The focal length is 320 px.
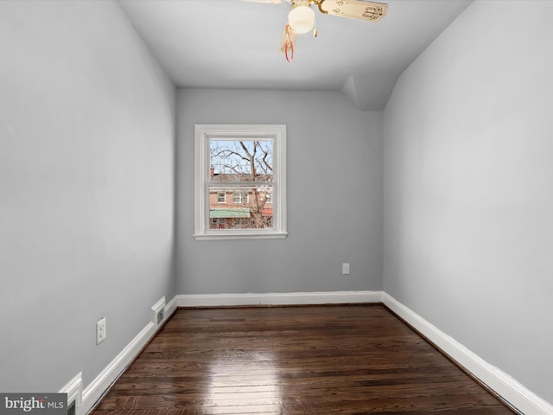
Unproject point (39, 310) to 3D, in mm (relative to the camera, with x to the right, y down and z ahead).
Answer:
(-1001, 436, 1342)

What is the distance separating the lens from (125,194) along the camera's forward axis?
217 centimetres

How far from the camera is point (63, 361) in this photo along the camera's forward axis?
1494 millimetres

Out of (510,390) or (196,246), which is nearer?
(510,390)

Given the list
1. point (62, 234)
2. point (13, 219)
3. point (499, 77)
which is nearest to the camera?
point (13, 219)

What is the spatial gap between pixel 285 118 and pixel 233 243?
1.51 metres

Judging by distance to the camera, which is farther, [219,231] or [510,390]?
[219,231]

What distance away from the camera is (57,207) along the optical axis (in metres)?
1.46

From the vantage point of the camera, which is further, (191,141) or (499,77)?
(191,141)

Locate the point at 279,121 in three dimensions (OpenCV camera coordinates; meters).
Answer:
(0.03, -0.96, 3.55)

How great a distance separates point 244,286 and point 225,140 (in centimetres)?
166

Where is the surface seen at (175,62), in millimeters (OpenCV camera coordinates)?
(-922, -1326, 2914)

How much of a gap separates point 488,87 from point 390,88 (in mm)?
1455

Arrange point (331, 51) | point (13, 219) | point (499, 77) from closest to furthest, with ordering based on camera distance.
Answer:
point (13, 219)
point (499, 77)
point (331, 51)

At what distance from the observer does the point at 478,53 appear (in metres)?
2.06

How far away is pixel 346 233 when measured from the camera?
3.61 metres

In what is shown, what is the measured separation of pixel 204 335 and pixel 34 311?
1.59 meters

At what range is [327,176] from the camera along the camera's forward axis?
3588 millimetres

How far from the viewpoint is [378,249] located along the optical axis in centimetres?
363

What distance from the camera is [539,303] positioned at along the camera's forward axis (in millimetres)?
1607

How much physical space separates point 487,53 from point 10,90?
8.18 ft

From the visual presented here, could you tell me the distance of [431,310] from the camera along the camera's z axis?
2.60m

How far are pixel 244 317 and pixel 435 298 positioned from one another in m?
1.74
